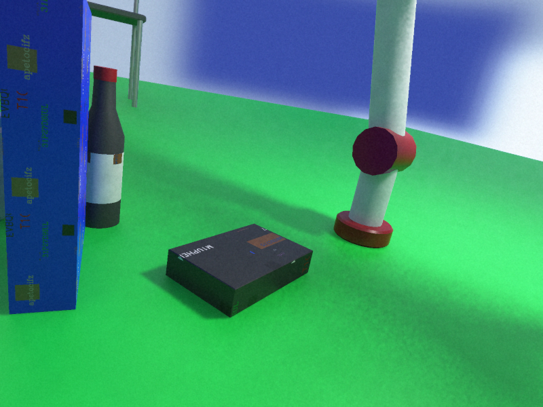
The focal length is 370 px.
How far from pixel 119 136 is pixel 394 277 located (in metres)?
0.47

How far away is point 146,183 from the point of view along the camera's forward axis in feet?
2.62

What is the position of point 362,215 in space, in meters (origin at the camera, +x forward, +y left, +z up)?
(0.689, -0.170, -0.022)

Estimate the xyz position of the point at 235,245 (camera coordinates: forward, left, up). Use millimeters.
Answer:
(498, 48, -58)

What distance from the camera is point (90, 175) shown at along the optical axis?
0.53 m

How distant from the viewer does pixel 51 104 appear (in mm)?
303

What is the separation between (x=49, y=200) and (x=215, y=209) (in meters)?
0.41

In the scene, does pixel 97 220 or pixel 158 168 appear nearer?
pixel 97 220

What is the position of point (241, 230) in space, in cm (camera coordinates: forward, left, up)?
(55.3, 4.4, -4.0)

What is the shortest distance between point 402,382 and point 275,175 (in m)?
0.78

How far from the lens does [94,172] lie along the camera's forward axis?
20.68 inches

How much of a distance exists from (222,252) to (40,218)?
210 millimetres

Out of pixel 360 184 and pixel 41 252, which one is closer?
pixel 41 252

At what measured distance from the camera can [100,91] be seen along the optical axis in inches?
19.89

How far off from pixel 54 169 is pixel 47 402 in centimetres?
18.5

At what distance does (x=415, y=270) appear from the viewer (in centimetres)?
62.5

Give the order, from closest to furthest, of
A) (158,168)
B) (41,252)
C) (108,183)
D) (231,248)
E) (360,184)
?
(41,252) → (231,248) → (108,183) → (360,184) → (158,168)

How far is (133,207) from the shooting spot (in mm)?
655

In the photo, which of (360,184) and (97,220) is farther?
(360,184)

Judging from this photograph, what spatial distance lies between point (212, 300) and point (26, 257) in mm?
189

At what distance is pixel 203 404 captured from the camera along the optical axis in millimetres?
296

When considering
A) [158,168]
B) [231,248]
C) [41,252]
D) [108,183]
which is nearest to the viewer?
[41,252]

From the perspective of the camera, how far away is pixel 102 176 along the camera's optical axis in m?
0.53
